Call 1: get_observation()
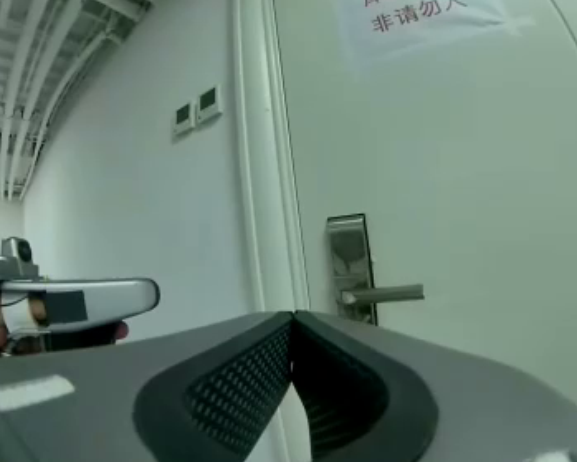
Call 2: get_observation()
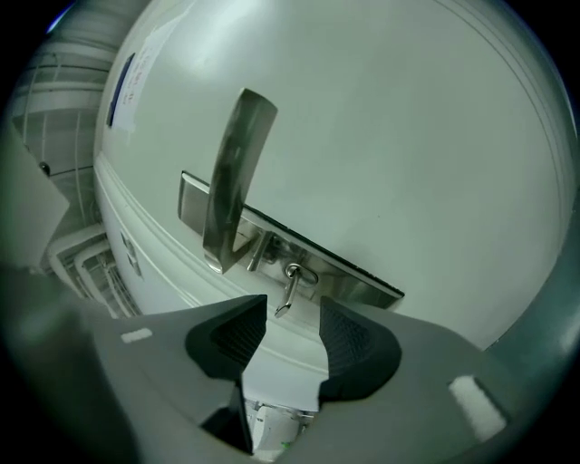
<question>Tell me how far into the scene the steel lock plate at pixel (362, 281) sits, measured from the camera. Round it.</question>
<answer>about 14 centimeters</answer>
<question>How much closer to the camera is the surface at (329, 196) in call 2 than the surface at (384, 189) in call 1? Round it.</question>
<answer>27 centimeters</answer>
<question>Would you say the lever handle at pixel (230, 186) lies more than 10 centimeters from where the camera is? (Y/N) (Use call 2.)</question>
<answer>N</answer>
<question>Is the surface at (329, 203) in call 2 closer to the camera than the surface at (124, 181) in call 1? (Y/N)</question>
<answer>Y</answer>
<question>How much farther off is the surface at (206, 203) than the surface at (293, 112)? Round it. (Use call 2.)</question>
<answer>about 5 centimeters</answer>
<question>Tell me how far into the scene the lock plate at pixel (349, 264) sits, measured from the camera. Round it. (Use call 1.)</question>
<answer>about 42 centimeters</answer>
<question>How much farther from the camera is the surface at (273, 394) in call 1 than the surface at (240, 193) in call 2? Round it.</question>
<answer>2 centimeters</answer>
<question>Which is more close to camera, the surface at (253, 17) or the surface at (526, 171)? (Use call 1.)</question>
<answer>the surface at (526, 171)</answer>
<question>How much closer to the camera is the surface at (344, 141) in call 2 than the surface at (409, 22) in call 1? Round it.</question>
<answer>23 centimeters</answer>
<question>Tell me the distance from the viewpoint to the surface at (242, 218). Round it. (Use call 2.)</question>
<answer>about 14 centimeters</answer>
